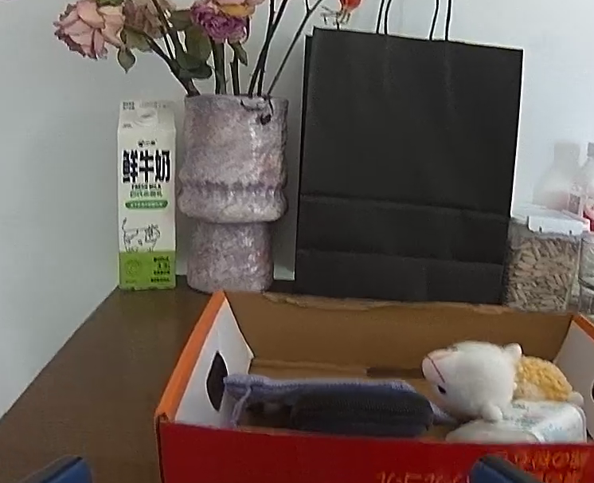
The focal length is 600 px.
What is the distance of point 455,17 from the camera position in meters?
0.748

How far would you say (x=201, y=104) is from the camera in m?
0.670

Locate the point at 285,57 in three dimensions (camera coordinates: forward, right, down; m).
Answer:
(0.746, -0.014, -0.238)

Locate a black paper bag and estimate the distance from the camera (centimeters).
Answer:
(406,163), 68.7 centimeters

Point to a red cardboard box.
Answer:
(367, 481)

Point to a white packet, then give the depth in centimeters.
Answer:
(525,422), 34.0 centimeters

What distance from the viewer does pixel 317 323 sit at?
51.6cm

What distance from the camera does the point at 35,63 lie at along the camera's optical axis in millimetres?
767

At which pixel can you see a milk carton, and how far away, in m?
(146, 195), 0.708 m

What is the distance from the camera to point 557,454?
28.7 centimetres

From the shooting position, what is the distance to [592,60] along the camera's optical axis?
2.472ft

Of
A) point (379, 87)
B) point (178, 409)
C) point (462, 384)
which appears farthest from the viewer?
point (379, 87)

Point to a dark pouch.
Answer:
(341, 407)

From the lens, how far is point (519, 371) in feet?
1.353

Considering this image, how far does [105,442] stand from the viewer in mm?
390

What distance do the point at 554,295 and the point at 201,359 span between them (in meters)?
0.517

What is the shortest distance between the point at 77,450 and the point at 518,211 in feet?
1.978

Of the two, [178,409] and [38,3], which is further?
[38,3]

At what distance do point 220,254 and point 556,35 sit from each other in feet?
1.817

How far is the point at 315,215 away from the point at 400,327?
221 millimetres

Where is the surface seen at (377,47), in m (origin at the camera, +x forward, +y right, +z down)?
(0.672, 0.095, -0.229)

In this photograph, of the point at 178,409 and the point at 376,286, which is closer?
the point at 178,409
